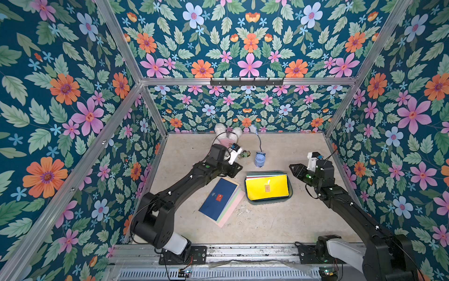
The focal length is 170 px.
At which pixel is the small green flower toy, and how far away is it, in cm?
(246, 154), 108.6 cm
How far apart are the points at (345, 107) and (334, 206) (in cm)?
74.5
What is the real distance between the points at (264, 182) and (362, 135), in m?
0.596
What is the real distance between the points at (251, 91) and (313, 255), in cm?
88.3
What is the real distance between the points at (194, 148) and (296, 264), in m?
0.833
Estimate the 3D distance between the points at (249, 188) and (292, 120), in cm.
58.5
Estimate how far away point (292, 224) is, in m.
0.839
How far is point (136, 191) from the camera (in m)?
0.954
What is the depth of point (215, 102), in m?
1.075
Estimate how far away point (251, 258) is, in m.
0.748
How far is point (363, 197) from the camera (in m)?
0.938
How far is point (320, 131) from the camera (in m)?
1.261
